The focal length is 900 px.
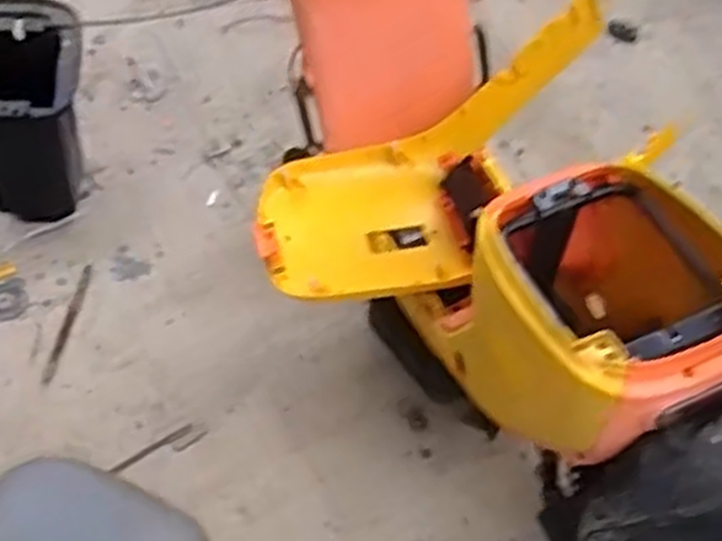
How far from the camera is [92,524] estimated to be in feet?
4.676

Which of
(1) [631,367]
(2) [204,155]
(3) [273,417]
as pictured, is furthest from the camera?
(2) [204,155]

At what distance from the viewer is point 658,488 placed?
0.958 meters

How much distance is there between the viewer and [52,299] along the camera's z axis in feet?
5.815

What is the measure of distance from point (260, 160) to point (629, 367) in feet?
4.245

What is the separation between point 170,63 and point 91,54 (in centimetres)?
18.7

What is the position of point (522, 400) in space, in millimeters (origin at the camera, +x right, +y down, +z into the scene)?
(246, 198, 1356)

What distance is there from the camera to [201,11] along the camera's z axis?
2392 mm

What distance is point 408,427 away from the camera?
5.264 feet

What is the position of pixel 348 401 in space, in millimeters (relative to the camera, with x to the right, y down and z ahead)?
(-22, 240, 1629)

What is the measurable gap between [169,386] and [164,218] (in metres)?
0.423

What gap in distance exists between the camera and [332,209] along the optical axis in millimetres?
1525

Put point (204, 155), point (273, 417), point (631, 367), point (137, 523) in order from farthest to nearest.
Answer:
1. point (204, 155)
2. point (273, 417)
3. point (137, 523)
4. point (631, 367)

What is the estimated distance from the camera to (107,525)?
142.7cm

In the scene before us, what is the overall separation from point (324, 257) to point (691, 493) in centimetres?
76.2

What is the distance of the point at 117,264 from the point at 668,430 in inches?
48.10

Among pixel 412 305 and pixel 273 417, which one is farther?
pixel 273 417

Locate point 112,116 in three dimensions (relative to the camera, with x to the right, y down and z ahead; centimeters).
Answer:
(-58.8, -36.3, 218.0)

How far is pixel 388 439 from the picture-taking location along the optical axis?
1590 millimetres

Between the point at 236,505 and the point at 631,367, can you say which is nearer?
the point at 631,367

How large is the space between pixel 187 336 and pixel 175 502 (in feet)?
1.150

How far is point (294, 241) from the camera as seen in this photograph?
1.525 meters

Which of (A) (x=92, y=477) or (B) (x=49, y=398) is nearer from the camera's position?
(A) (x=92, y=477)
